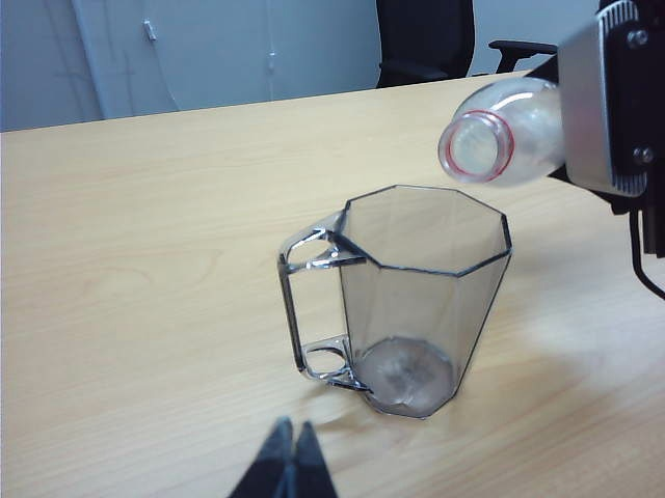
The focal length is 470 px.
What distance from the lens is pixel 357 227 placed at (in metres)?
0.237

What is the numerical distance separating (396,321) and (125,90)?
1.781 meters

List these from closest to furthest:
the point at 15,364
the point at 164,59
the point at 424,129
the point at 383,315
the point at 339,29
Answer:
the point at 383,315
the point at 15,364
the point at 424,129
the point at 164,59
the point at 339,29

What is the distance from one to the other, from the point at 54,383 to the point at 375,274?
0.207 m

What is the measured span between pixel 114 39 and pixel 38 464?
170.8cm

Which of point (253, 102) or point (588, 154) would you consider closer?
point (588, 154)

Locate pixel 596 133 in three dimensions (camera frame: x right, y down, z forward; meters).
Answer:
(0.109, -0.050, 0.203)

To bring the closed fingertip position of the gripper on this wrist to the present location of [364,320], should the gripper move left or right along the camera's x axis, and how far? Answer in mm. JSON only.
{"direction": "right", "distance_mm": 20}

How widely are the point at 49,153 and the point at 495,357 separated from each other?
53.7cm

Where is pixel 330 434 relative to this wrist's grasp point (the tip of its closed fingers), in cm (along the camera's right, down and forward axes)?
(0.4, 5.8, 15.0)

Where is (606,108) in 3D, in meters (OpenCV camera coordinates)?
(0.110, -0.059, 0.197)

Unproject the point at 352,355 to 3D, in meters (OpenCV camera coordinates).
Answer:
(0.006, 0.054, 0.243)

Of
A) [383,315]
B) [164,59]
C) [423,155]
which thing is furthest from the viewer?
[164,59]

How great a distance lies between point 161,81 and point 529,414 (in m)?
1.788

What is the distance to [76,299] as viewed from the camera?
0.335 metres

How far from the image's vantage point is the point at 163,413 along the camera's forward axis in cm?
25.6

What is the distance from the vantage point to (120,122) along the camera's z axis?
2.091 ft

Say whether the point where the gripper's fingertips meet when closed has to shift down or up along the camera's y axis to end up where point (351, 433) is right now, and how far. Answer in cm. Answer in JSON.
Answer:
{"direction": "down", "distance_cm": 5.7}

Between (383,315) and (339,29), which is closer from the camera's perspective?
(383,315)

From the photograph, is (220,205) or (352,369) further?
(220,205)

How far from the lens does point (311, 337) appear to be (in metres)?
0.303

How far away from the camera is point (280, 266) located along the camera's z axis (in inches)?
8.34

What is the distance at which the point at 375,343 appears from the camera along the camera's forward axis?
0.223 metres

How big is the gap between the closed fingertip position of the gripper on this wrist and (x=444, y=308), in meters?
0.119

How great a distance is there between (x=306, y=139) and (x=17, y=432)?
43.3 centimetres

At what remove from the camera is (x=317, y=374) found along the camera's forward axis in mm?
249

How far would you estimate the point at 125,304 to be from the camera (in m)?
0.330
